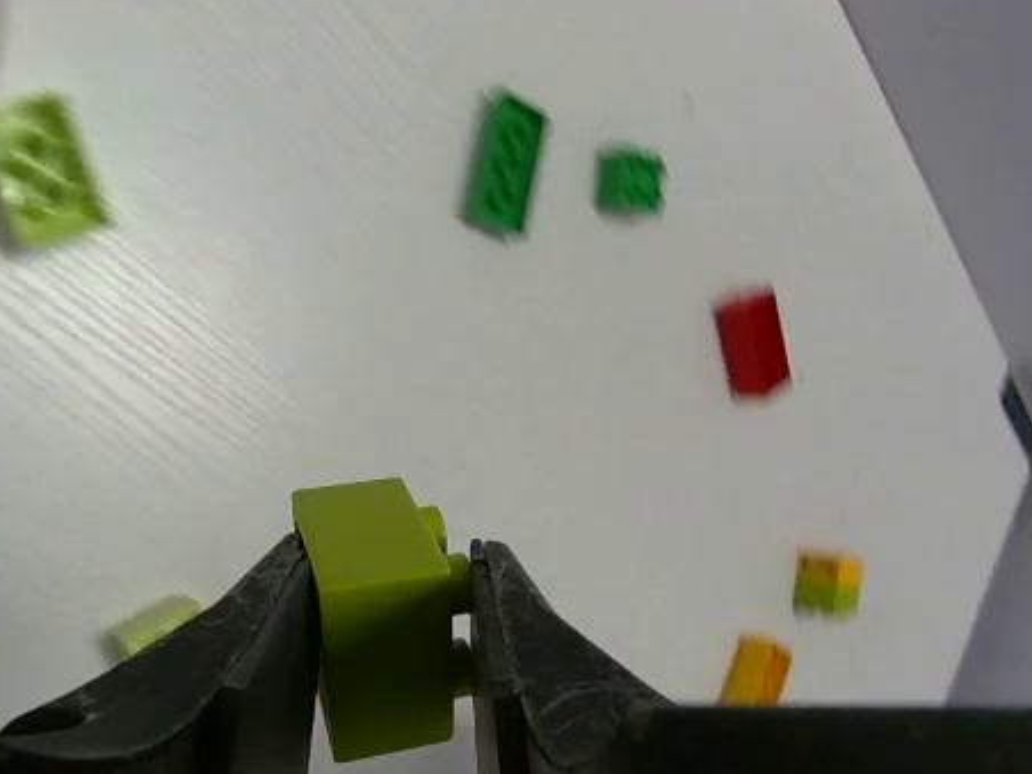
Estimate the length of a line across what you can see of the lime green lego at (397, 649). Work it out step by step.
Real size ≈ 4.3 cm
Edge pixels: (373, 482), (412, 748)
Apparent size = √((412 - 373)² + (748 - 482)²) = 269 px
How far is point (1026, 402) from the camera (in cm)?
84.5
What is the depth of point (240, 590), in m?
0.12
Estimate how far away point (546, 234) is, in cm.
46.7
